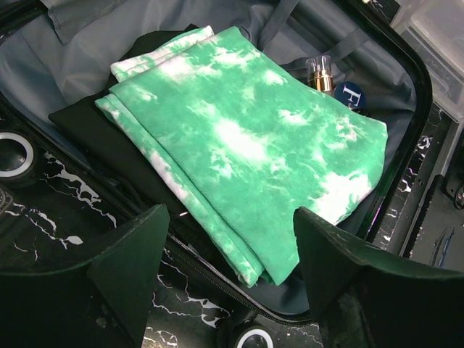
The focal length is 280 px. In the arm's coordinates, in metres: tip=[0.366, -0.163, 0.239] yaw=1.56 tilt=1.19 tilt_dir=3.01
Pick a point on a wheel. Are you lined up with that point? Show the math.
Wheel: pixel (250, 335)
Going straight down, the gripper lands at: (189, 237)
Gap right in the image ≈ 0.077 m
Gap up in the image ≈ -0.099 m
Image right, in the arm's axes = (cos(yaw), sin(yaw)) = (cos(1.56), sin(1.56)) = (0.011, 1.000)
Image up, in the arm's axes = (-sin(yaw), cos(yaw)) = (-1.000, 0.011)
Move = gap right × image right + gap up × image up = 0.077 × (0.011, 1.000) + (-0.099) × (-1.000, 0.011) = (0.100, 0.076) m
New position = tip + move = (0.366, -0.163) + (0.100, 0.076) = (0.466, -0.087) m
Length of the move = √(0.100² + 0.076²) = 0.126 m
Lined up (within 0.02 m)? 0.126 ≥ 0.02, so no
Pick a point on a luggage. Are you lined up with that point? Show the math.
Luggage: pixel (56, 56)
Going straight down, the gripper lands at: (189, 237)
Gap right in the image ≈ -0.156 m
Gap up in the image ≈ 0.194 m
Image right, in the arm's axes = (cos(yaw), sin(yaw)) = (cos(1.56), sin(1.56)) = (0.011, 1.000)
Image up, in the arm's axes = (-sin(yaw), cos(yaw)) = (-1.000, 0.011)
Move = gap right × image right + gap up × image up = -0.156 × (0.011, 1.000) + 0.194 × (-1.000, 0.011) = (-0.196, -0.154) m
New position = tip + move = (0.366, -0.163) + (-0.196, -0.154) = (0.170, -0.317) m
Length of the move = √((-0.196)² + (-0.154)²) = 0.249 m
Lined up (within 0.02 m)? 0.249 ≥ 0.02, so no
